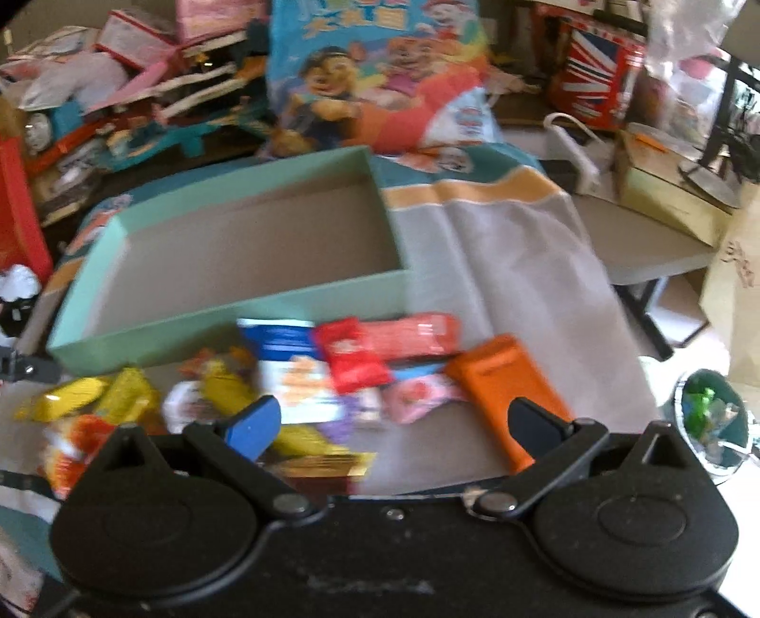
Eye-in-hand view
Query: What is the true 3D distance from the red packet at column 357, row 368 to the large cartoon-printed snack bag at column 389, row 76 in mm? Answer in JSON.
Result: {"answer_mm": 486}
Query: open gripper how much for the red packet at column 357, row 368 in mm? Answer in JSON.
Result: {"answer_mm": 34}
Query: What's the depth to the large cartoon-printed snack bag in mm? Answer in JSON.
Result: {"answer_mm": 478}
